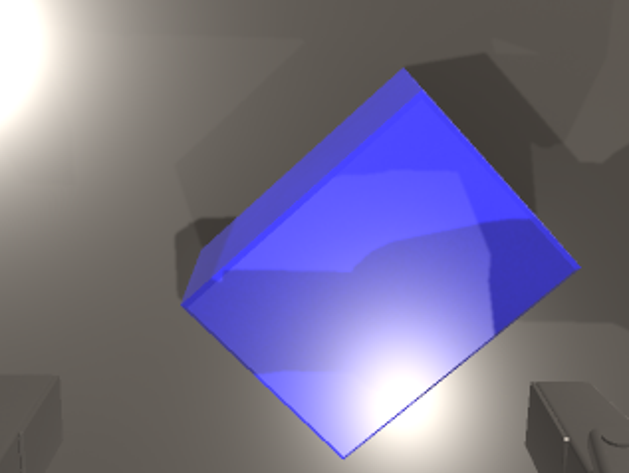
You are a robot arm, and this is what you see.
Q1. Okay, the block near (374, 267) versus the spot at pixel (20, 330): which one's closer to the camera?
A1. Going with the block near (374, 267).

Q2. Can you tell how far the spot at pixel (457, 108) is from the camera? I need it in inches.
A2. 6.7 in, roughly.

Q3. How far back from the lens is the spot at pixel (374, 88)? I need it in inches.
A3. That's 6.7 in.

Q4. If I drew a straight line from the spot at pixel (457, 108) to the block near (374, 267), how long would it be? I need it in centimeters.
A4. Straight line: 4.4 cm.

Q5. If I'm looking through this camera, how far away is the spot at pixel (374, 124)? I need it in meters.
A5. The depth is 0.146 m.

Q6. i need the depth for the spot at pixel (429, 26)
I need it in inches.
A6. 6.5 in, roughly.

